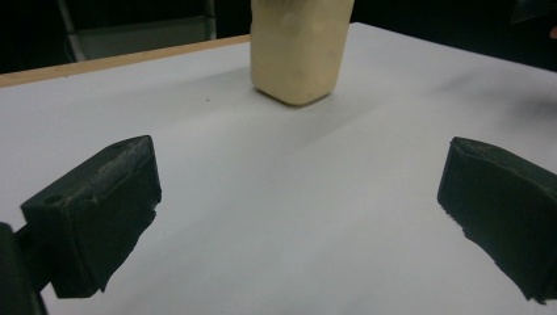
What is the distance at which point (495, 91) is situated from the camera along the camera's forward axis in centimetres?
38.9

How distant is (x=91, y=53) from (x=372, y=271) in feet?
5.738

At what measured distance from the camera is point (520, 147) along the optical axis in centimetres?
27.8

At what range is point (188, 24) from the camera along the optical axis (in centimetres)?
170.4

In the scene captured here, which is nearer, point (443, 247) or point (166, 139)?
point (443, 247)

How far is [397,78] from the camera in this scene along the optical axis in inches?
15.70

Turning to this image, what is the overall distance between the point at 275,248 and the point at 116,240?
0.365ft

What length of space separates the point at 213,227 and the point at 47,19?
1654 millimetres

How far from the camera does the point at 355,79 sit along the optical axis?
15.18 inches

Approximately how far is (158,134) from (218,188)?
0.293 feet

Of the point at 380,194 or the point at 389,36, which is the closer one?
the point at 380,194

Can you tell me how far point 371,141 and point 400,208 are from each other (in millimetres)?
83

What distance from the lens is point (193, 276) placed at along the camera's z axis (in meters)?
0.149

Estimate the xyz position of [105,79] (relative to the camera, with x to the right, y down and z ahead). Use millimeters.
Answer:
(-201, -91, 330)

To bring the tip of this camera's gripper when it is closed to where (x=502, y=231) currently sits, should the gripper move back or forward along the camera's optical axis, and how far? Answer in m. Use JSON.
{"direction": "back", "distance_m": 0.044}

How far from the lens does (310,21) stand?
247 millimetres

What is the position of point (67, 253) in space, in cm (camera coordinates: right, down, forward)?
(-4.3, 2.0, 5.7)

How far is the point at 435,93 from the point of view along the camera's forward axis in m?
0.366

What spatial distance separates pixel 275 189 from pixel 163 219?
77mm

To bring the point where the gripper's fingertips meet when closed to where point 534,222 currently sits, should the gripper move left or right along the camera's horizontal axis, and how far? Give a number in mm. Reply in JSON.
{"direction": "right", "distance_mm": 46}

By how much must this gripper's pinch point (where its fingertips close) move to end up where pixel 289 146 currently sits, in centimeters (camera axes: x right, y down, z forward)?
(0.0, -1.6, 13.8)

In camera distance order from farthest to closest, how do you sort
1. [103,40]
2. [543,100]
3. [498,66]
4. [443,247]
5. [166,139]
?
1. [103,40]
2. [498,66]
3. [543,100]
4. [166,139]
5. [443,247]

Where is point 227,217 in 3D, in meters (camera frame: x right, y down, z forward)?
(-0.032, 0.039, 0.182)

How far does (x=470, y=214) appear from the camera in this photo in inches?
2.98

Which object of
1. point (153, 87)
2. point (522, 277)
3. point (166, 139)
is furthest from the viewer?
point (153, 87)

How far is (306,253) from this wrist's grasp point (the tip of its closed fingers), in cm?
7.4

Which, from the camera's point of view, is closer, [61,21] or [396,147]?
[396,147]
